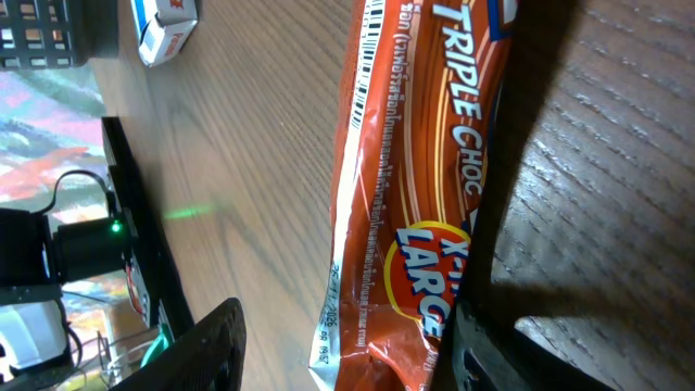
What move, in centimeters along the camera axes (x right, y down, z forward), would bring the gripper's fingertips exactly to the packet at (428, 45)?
1.6, -6.3, -2.7
